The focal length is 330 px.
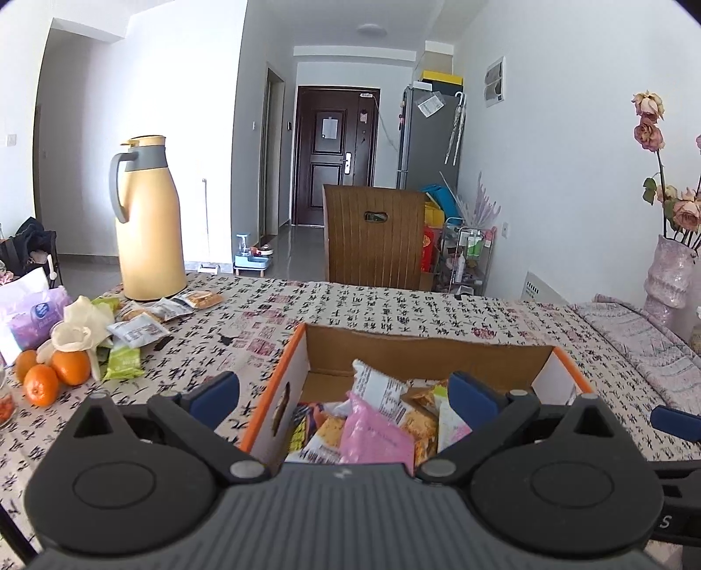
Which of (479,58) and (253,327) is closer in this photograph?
(253,327)

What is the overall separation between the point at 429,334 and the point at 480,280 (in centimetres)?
172.5

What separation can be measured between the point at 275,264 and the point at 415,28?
10.027ft

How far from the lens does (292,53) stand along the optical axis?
3.51 meters

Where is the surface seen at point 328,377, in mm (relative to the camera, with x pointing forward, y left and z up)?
(392, 19, -103)

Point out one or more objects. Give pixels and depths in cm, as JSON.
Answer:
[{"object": "flask", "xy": [147, 219], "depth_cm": 50.0}]

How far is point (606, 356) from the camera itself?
45.2 centimetres

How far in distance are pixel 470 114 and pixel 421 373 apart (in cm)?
276.9

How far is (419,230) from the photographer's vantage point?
3.953ft

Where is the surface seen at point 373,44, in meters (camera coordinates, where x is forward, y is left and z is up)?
(3.374, -0.371, 3.247)

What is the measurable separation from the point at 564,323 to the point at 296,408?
571 millimetres

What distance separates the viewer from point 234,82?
215.9 centimetres

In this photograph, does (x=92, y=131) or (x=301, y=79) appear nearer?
(x=92, y=131)

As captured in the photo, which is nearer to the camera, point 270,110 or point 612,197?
point 612,197

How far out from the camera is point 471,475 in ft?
0.19

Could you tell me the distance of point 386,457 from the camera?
211 millimetres

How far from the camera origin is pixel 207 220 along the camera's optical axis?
261.6 centimetres

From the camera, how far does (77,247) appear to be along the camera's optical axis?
275.7 cm
